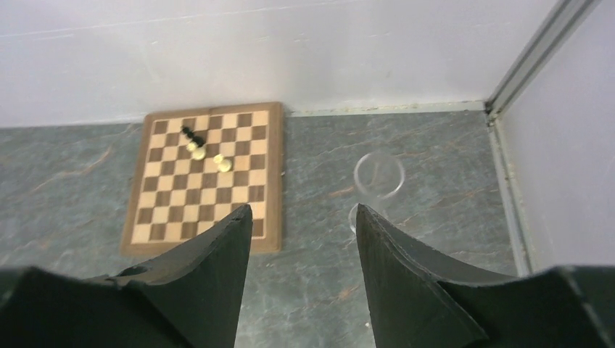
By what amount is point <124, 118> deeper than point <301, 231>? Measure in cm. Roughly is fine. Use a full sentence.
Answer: Behind point <301, 231>, at a greater camera distance, sits point <124, 118>, by 13 centimetres.
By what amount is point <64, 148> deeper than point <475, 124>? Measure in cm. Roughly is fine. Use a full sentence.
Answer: Behind point <475, 124>, at a greater camera distance, sits point <64, 148>, by 9 centimetres.
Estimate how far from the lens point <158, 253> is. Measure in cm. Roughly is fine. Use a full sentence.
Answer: The distance from the camera to point <158, 253> comes out to 54 centimetres.
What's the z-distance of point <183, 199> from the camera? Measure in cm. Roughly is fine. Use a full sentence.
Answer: The distance from the camera to point <183, 199> is 57 centimetres.
